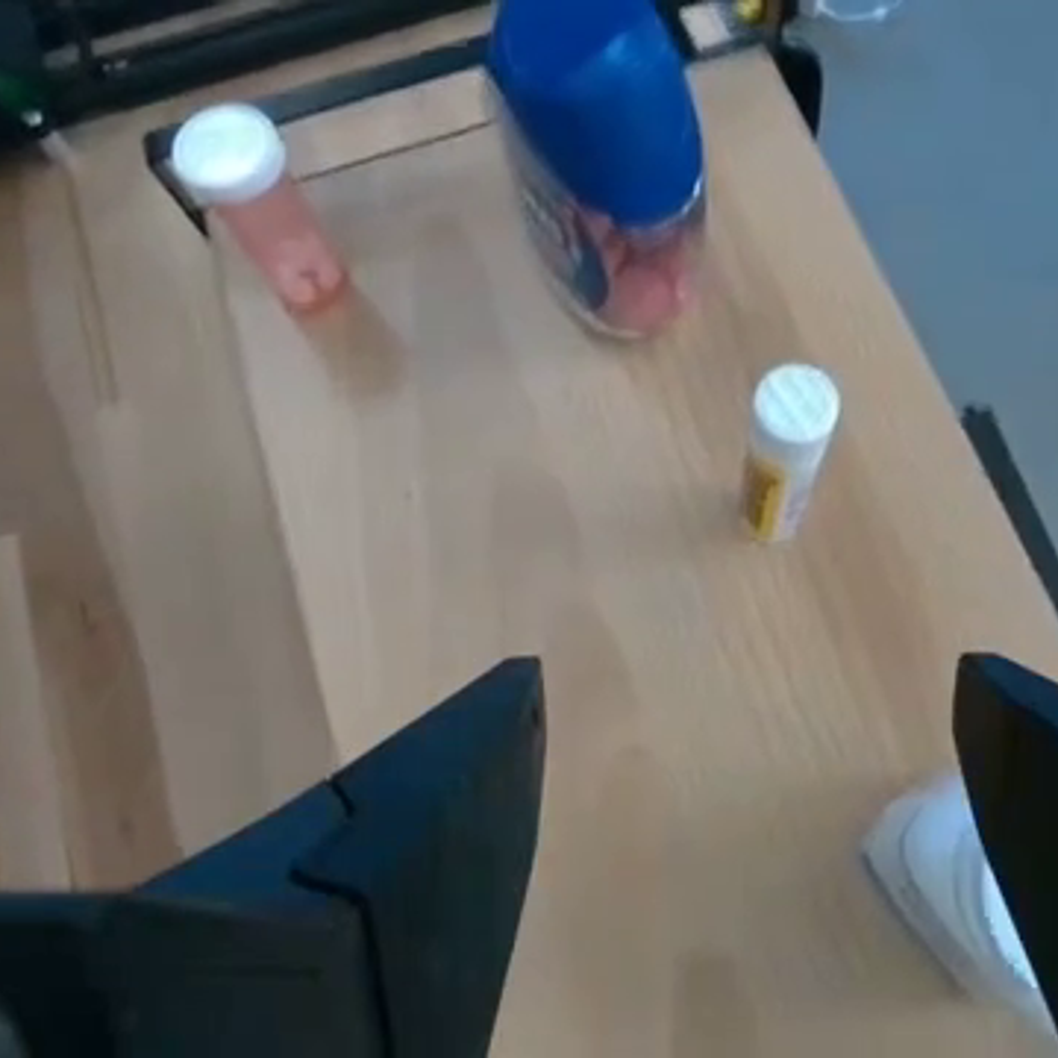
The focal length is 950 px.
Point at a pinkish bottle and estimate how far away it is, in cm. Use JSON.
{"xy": [227, 145], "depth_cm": 23.9}
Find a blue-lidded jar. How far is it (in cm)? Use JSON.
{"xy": [601, 119], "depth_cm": 20.9}
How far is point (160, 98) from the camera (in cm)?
50.3
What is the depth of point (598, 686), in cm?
25.5
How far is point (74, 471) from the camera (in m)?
0.435
